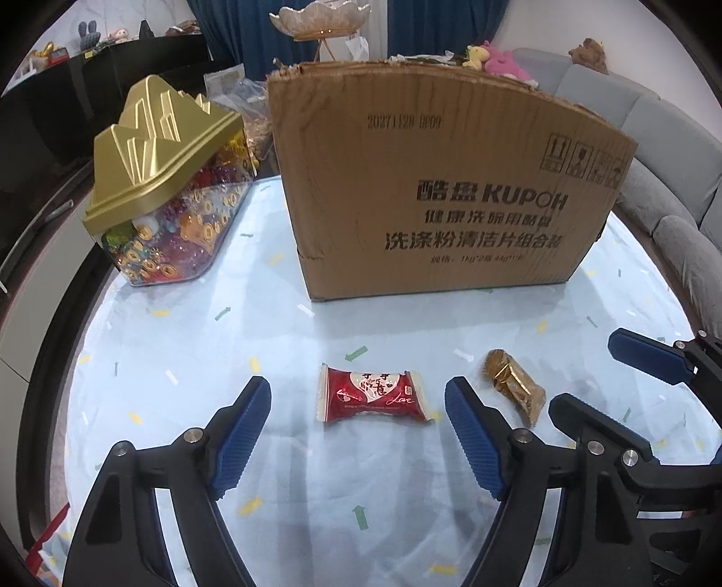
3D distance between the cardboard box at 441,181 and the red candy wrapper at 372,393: 11.7 cm
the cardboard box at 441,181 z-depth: 12.7 cm
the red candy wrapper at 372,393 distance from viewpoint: 14.3 cm
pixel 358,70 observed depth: 8.2 cm
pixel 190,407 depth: 15.4 cm
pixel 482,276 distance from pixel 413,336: 6.9 cm
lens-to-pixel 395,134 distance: 10.6 cm
